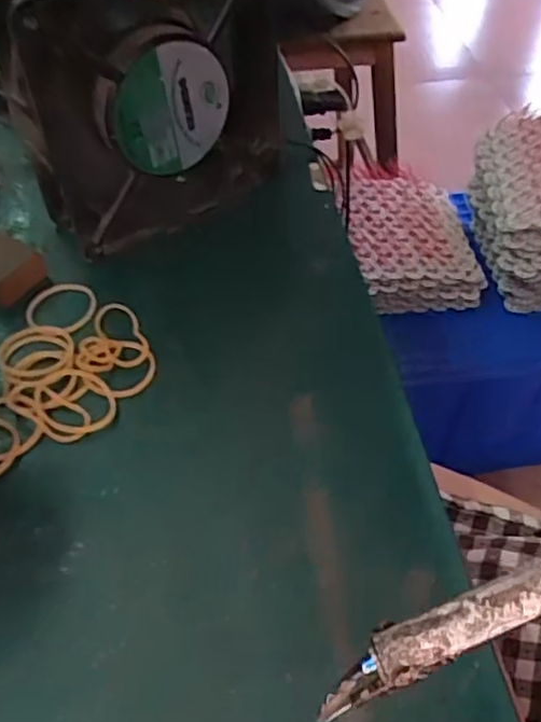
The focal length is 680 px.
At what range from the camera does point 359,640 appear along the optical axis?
8.71 inches

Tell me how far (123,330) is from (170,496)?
0.291 ft

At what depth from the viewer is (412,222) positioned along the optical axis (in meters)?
1.028

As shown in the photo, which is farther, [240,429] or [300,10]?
[300,10]

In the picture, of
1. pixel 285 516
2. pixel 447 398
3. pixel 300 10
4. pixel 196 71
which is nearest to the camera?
pixel 285 516

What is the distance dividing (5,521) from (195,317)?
0.124m

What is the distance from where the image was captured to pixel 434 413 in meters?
0.939

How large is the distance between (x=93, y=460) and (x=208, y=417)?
50 mm

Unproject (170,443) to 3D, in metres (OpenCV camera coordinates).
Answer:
(-0.041, 0.034, 0.278)

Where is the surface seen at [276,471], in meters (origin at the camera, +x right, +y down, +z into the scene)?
(0.002, 0.044, 0.267)

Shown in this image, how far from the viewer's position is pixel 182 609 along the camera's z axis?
9.10 inches

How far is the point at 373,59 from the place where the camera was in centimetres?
115.9

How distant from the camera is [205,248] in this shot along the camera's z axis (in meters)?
0.359

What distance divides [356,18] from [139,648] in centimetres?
111.5

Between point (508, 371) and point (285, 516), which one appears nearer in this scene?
point (285, 516)

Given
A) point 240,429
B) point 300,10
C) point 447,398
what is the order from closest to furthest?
point 240,429 < point 447,398 < point 300,10

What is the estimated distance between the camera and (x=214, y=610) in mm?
231

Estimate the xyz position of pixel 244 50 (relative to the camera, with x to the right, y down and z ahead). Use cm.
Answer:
(-1.2, -14.7, 33.6)

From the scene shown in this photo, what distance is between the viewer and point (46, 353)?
0.305 metres

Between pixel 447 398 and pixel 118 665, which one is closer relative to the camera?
pixel 118 665

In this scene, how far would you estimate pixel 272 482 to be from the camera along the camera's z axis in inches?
10.40

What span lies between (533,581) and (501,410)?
0.853m

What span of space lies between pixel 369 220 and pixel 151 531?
83.5 centimetres
